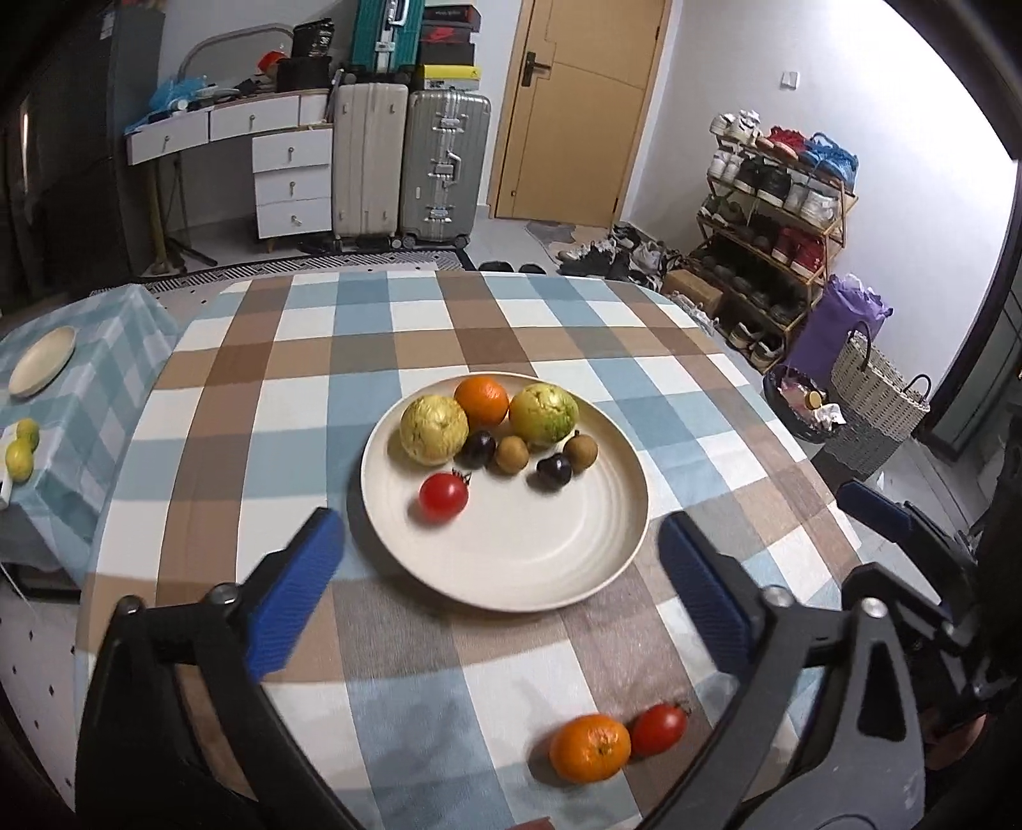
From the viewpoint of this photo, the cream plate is 0.26 metres away.
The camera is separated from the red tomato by 0.26 metres.
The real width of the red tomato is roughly 0.04 metres.
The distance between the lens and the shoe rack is 1.44 metres.
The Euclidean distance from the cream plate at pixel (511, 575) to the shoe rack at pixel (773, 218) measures 2.06 metres.
